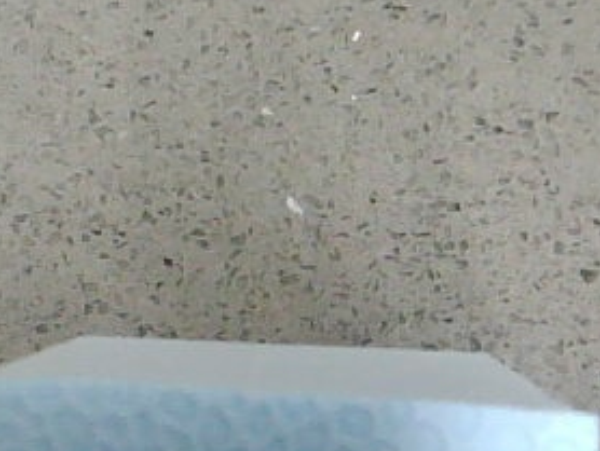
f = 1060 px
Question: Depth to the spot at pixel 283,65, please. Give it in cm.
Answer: That's 25.4 centimetres.

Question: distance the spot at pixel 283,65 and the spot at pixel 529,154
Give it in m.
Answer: About 0.061 metres.

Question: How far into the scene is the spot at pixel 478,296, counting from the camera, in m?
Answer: It's 0.229 metres away.

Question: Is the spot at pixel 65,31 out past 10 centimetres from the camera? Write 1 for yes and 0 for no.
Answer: 1

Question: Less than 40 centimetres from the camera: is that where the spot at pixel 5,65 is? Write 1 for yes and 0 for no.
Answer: 1

